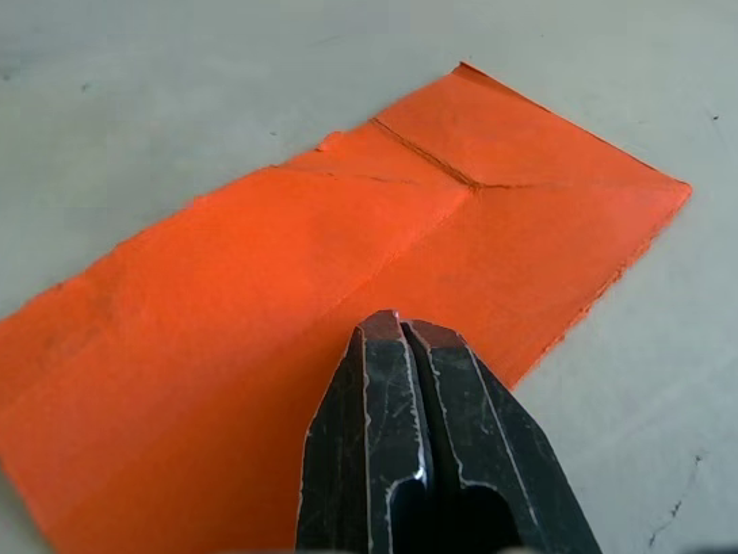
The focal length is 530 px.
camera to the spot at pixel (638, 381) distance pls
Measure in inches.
Around 4.2 inches.

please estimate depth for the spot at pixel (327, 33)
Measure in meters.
Around 0.177 meters.

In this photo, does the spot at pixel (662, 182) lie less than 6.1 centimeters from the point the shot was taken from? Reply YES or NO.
NO.

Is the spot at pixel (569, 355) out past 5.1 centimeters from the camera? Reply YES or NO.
YES.

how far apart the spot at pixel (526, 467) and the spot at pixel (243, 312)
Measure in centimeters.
Around 6.6 centimeters.

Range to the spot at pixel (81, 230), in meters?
Around 0.125 meters.

